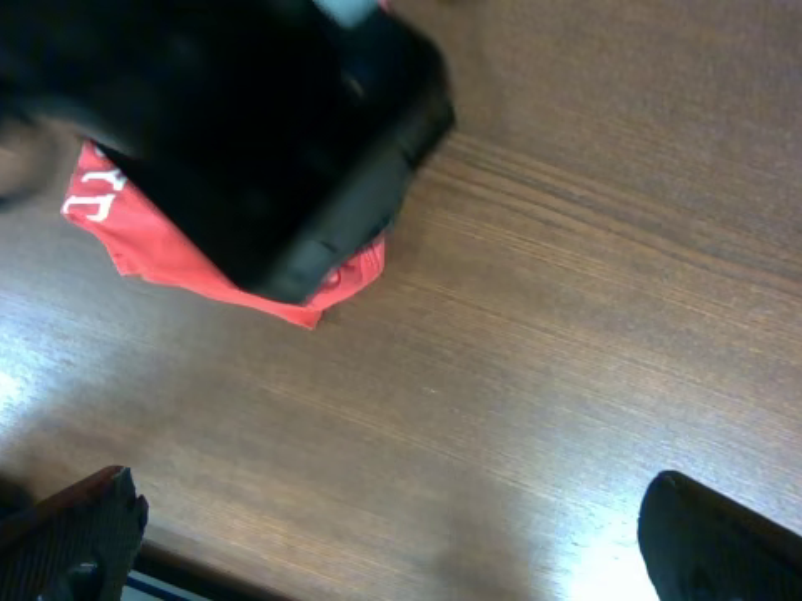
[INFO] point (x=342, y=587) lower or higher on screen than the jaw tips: lower
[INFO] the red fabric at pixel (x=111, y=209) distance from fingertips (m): 0.316
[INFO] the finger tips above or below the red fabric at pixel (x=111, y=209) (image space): below
